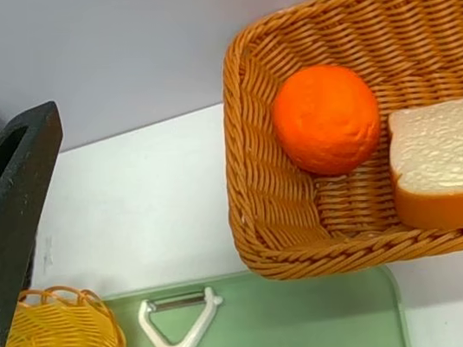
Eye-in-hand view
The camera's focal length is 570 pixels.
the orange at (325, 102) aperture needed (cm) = 7
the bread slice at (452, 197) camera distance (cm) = 28
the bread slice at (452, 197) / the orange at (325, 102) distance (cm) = 11
